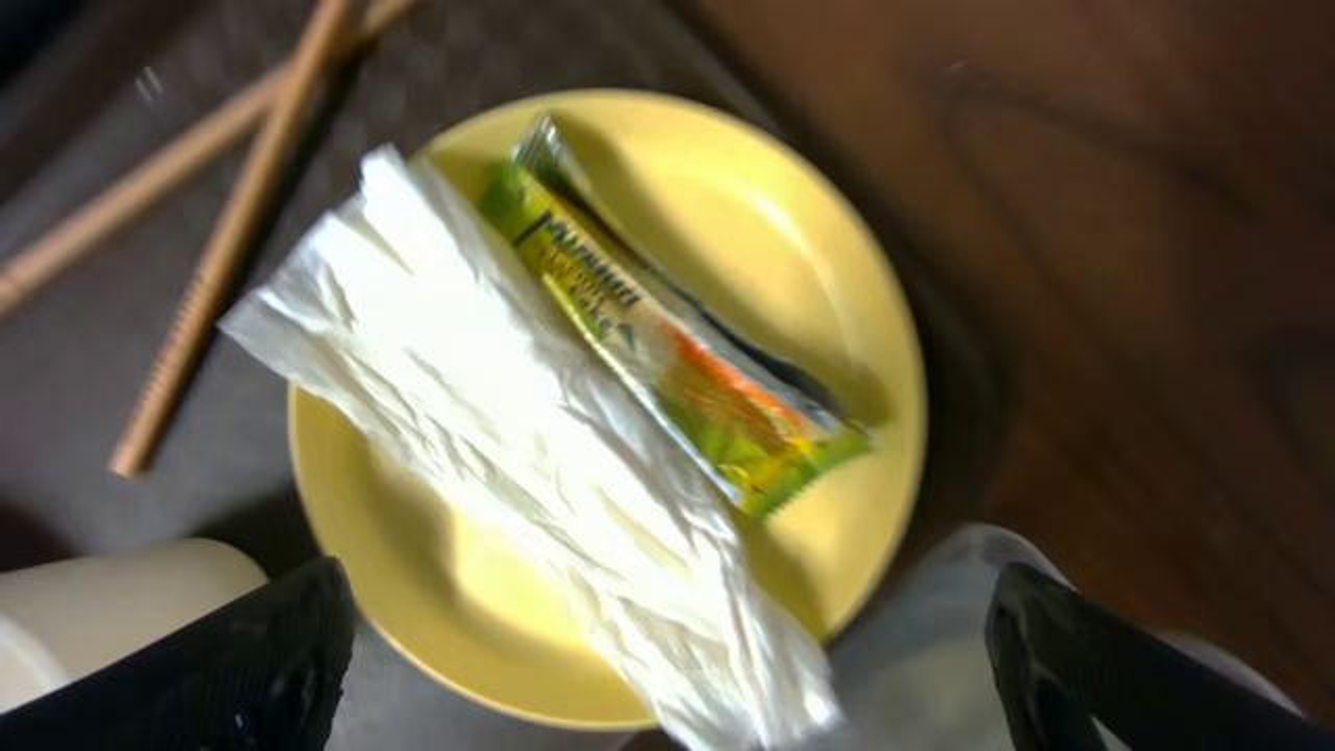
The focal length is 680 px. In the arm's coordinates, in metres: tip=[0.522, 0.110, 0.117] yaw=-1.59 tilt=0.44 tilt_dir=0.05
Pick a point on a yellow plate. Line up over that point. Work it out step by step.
Yellow plate: at (758, 230)
Spot straight below the gripper: (674, 495)
Gap right in the image ~ 0.024 m
Gap up in the image ~ 0.079 m
Image right, in the arm's axes = (cos(yaw), sin(yaw)) = (cos(-1.59), sin(-1.59)) = (-0.019, -1.000)
Image up, in the arm's axes = (-sin(yaw), cos(yaw)) = (1.000, -0.019)
Move = gap right * image right + gap up * image up = 0.024 * (-0.019, -1.000) + 0.079 * (1.000, -0.019) = (0.079, -0.026) m
New position = tip + move = (0.522, 0.110) + (0.079, -0.026) = (0.601, 0.084) m
Length of the move = sqrt(0.079**2 + (-0.026)**2) = 0.083 m
Lined up before the move (within 0.02 m)? 0.083 >= 0.02, so no
